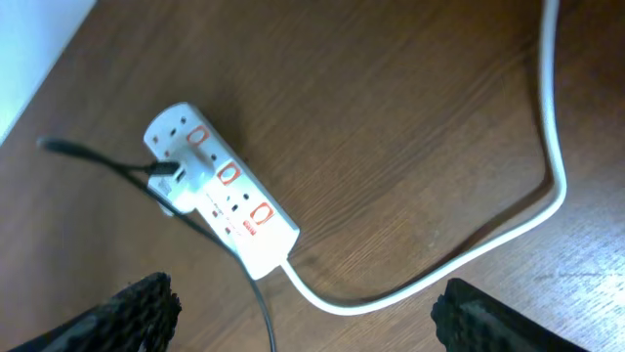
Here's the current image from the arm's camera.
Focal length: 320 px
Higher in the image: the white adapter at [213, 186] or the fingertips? the white adapter at [213, 186]
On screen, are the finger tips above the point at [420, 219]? no
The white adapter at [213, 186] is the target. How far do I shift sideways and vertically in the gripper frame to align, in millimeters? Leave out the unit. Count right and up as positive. [-101, -75]
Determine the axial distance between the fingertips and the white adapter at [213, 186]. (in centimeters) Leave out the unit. 22.0
